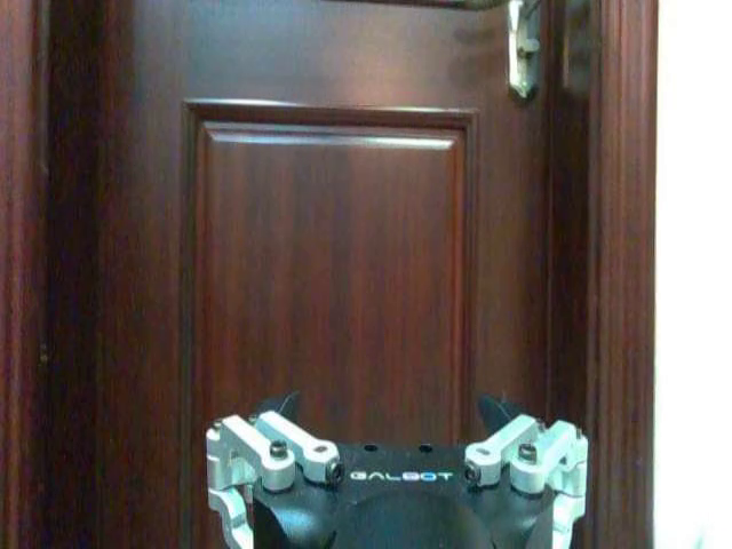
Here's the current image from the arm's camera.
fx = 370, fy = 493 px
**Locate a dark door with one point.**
332,262

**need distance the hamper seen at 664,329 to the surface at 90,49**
The camera can't see the hamper from here.

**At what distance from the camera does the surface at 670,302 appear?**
50.2cm.

